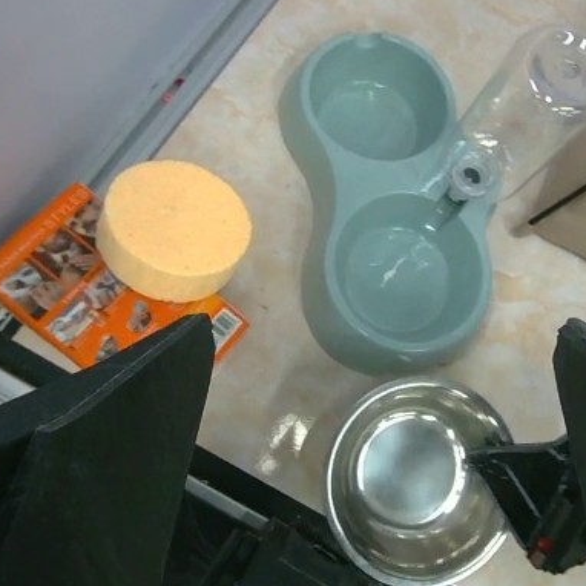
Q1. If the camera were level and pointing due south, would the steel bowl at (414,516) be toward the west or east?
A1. west

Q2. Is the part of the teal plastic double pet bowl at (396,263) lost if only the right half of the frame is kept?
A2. no

